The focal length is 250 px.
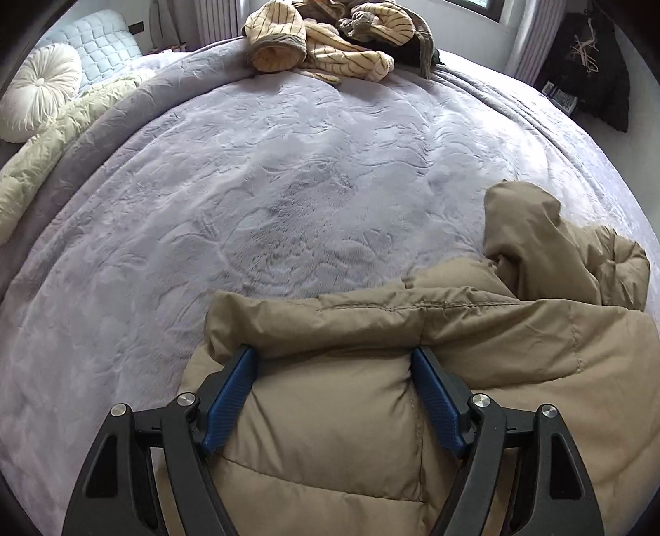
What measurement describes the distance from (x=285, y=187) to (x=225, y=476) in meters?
0.198

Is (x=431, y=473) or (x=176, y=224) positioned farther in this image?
(x=176, y=224)

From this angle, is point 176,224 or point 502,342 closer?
point 502,342

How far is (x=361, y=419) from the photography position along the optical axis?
86mm

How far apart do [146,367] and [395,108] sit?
1.264 feet

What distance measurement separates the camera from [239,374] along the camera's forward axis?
0.091 metres

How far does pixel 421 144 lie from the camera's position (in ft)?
0.786

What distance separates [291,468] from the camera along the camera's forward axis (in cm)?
7.7

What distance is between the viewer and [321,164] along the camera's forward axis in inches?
8.34

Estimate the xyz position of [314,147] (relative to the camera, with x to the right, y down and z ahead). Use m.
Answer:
(-0.018, -0.129, 0.226)

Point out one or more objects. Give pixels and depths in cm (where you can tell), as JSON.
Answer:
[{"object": "lilac bedspread", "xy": [289, 173], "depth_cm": 20.5}, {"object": "hood", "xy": [532, 231], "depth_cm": 11.0}, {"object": "cream quilted blanket", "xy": [50, 149]}, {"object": "black garment", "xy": [586, 70]}, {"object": "tan puffer jacket", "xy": [474, 363], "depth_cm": 9.6}]

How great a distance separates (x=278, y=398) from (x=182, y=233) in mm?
152

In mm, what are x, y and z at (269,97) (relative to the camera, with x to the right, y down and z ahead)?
(-96, -275, 303)

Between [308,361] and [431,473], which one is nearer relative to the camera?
[431,473]

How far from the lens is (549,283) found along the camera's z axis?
4.00 inches

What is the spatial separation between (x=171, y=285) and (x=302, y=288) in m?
0.095

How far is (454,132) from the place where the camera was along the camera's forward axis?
262 mm

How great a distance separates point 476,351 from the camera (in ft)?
0.320
